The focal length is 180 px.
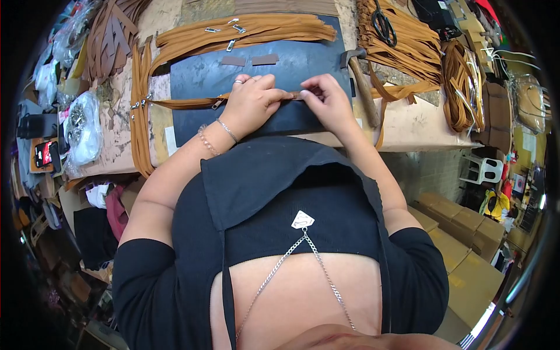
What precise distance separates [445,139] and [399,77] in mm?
358

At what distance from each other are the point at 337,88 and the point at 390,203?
23.4cm

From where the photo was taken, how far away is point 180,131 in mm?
329

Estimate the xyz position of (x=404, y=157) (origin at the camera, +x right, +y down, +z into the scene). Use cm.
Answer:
(111.3, -14.5, 139.5)

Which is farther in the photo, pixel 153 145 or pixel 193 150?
pixel 153 145

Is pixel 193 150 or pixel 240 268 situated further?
pixel 193 150

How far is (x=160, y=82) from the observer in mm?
305

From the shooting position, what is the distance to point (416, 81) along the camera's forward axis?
0.406m

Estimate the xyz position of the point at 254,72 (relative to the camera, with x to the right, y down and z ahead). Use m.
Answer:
(-0.062, -0.206, 0.326)

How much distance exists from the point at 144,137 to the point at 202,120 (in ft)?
0.544

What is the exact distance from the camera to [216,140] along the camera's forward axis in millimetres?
286

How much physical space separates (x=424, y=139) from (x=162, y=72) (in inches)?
31.77

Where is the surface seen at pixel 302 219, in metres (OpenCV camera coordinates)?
(0.019, 0.050, 0.189)

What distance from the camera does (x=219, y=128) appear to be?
29.4 cm

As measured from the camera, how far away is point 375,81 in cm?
36.2

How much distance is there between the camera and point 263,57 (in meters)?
0.316

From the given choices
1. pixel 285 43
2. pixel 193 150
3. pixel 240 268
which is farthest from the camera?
pixel 285 43

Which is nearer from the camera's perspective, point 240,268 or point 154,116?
point 240,268

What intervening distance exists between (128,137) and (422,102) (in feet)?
2.870

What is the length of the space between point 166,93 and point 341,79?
1.318 ft

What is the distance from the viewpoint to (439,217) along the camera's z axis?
1.170 m

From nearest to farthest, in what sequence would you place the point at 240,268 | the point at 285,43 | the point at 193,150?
the point at 240,268
the point at 193,150
the point at 285,43

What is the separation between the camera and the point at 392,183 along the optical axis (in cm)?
31.4
